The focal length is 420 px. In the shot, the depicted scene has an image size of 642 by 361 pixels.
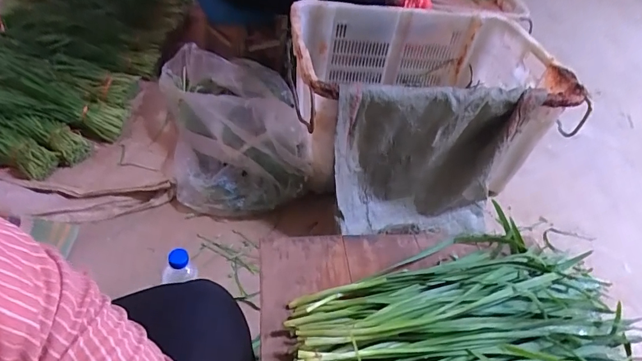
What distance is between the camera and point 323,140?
987 millimetres

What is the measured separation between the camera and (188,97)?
45.14 inches

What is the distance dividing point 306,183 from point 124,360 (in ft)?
2.572

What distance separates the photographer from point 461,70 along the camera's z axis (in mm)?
1406

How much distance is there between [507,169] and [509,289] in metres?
0.722

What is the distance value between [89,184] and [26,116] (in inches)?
9.87

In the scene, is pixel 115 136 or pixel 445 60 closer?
pixel 115 136

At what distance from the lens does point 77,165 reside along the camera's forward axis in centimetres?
108.2

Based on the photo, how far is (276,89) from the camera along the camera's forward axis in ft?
4.149

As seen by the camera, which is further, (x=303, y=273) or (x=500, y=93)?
(x=500, y=93)

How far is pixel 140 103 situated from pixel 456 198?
1047 millimetres

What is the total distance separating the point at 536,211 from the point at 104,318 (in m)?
1.213

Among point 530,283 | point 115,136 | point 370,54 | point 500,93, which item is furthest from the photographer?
point 370,54

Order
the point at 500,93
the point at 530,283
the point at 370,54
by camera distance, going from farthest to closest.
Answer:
the point at 370,54 → the point at 500,93 → the point at 530,283

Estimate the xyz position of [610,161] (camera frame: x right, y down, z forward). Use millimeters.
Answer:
(1012, -68, 1463)

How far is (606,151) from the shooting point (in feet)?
4.927

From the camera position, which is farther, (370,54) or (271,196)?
(370,54)

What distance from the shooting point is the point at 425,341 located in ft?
1.471

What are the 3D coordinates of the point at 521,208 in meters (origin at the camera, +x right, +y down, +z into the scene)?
(0.589, 0.082, 1.231)

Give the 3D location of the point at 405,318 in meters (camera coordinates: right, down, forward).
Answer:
(0.093, 0.152, 0.459)

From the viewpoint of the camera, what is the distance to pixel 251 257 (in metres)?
0.993

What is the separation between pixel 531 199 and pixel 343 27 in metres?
0.748

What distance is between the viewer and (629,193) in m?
1.359
